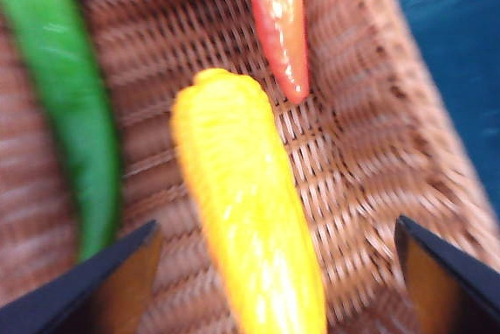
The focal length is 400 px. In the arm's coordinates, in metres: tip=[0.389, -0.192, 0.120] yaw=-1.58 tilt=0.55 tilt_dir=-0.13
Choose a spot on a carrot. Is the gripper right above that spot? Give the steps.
Carrot: pixel (273, 2)
Spot straight below the gripper: (275, 224)
Error right in the picture ≈ 0.001 m
Error up in the picture ≈ 0.104 m
Picture right, in the arm's axes = (cos(yaw), sin(yaw)) = (cos(-1.58), sin(-1.58)) = (-0.009, -1.000)
Picture up, in the arm's axes = (-sin(yaw), cos(yaw)) = (1.000, -0.009)
Move = error right × picture right + error up × picture up = 0.001 × (-0.009, -1.000) + 0.104 × (1.000, -0.009) = (0.104, -0.002) m
Target = tip + move = (0.389, -0.192) + (0.104, -0.002) = (0.493, -0.194) m
Distance to move = √(0.104² + (-0.002)²) = 0.104 m
Lined up (within 0.02 m)? 0.104 ≥ 0.02, so no
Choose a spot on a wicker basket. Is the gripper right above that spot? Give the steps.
Wicker basket: pixel (369, 150)
Spot straight below the gripper: (275, 224)
Error right in the picture ≈ 0.050 m
Error up in the picture ≈ 0.034 m
Picture right, in the arm's axes = (cos(yaw), sin(yaw)) = (cos(-1.58), sin(-1.58)) = (-0.009, -1.000)
Picture up, in the arm's axes = (-sin(yaw), cos(yaw)) = (1.000, -0.009)
Move = error right × picture right + error up × picture up = 0.050 × (-0.009, -1.000) + 0.034 × (1.000, -0.009) = (0.034, -0.050) m
Target = tip + move = (0.389, -0.192) + (0.034, -0.050) = (0.423, -0.242) m
Distance to move = √(0.034² + (-0.050)²) = 0.060 m
Lined up (within 0.02 m)? 0.060 ≥ 0.02, so no
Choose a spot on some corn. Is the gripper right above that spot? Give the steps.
Corn: pixel (248, 211)
Spot straight below the gripper: (275, 224)
Error right in the picture ≈ -0.011 m
Error up in the picture ≈ 0.005 m
Picture right, in the arm's axes = (cos(yaw), sin(yaw)) = (cos(-1.58), sin(-1.58)) = (-0.009, -1.000)
Picture up, in the arm's axes = (-sin(yaw), cos(yaw)) = (1.000, -0.009)
Move = error right × picture right + error up × picture up = -0.011 × (-0.009, -1.000) + 0.005 × (1.000, -0.009) = (0.005, 0.011) m
Target = tip + move = (0.389, -0.192) + (0.005, 0.011) = (0.394, -0.181) m
Distance to move = √(0.005² + 0.011²) = 0.012 m
Lined up (within 0.02 m)? 0.012 < 0.02, so yes
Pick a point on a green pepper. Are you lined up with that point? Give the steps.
Green pepper: pixel (67, 89)
Spot straight below the gripper: (275, 224)
Error right in the picture ≈ -0.095 m
Error up in the picture ≈ 0.061 m
Picture right, in the arm's axes = (cos(yaw), sin(yaw)) = (cos(-1.58), sin(-1.58)) = (-0.009, -1.000)
Picture up, in the arm's axes = (-sin(yaw), cos(yaw)) = (1.000, -0.009)
Move = error right × picture right + error up × picture up = -0.095 × (-0.009, -1.000) + 0.061 × (1.000, -0.009) = (0.062, 0.094) m
Target = tip + move = (0.389, -0.192) + (0.062, 0.094) = (0.451, -0.098) m
Distance to move = √(0.062² + 0.094²) = 0.113 m
Lined up (within 0.02 m)? 0.113 ≥ 0.02, so no
